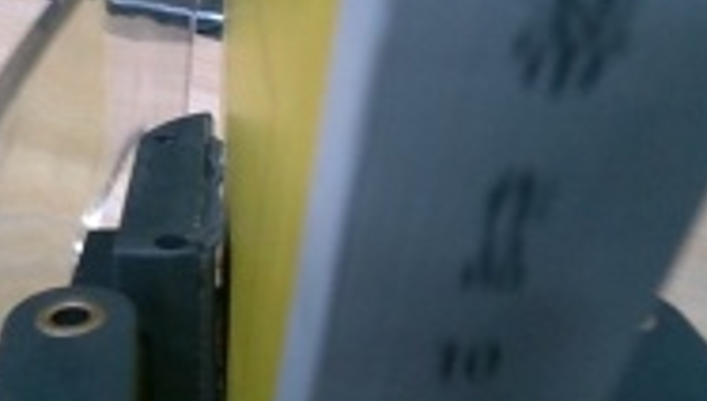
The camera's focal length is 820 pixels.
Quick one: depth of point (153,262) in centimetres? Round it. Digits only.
8

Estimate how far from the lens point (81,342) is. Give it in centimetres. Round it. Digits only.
7

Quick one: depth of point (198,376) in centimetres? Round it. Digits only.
8

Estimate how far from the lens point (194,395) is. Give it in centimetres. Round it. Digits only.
8

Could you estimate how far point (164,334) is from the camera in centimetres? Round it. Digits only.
8

